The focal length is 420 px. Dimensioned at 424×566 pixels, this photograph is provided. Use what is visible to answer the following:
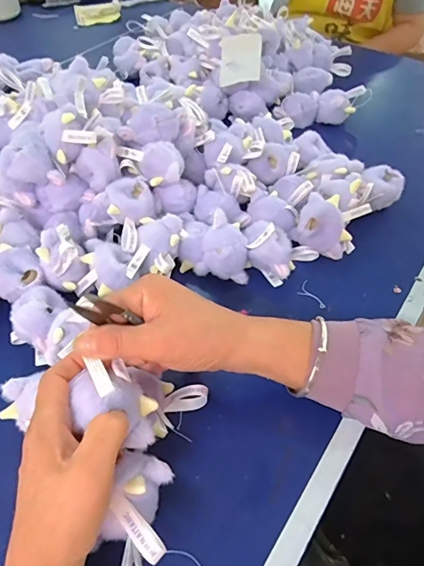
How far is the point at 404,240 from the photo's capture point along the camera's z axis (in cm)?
48.8

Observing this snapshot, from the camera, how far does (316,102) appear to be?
639 millimetres

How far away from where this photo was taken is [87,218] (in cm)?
47.0

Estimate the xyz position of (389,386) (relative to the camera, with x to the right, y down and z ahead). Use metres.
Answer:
(0.135, 0.078, 0.316)

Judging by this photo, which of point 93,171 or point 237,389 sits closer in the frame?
point 237,389

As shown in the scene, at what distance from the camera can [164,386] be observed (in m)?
0.368

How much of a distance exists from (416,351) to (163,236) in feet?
0.865

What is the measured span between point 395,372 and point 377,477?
0.157 meters

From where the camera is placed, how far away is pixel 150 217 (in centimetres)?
46.8

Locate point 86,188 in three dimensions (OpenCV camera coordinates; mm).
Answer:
(-143, -107, 475)

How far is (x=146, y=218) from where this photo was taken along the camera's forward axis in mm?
466

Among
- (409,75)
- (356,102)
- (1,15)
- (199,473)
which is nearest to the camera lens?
(199,473)

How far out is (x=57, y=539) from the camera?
0.779ft

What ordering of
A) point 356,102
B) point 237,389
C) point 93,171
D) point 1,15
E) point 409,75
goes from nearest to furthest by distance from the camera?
1. point 237,389
2. point 93,171
3. point 356,102
4. point 409,75
5. point 1,15

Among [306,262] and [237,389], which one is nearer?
[237,389]

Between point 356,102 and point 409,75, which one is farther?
point 409,75

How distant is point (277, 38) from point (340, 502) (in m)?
0.679

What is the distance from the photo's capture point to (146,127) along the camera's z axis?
474mm

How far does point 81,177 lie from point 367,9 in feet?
2.858

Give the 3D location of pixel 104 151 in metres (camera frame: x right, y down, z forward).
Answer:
(-0.116, -0.143, 0.454)

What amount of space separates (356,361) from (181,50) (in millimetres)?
613

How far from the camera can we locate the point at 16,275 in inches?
16.22

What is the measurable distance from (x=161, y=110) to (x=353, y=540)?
507 mm
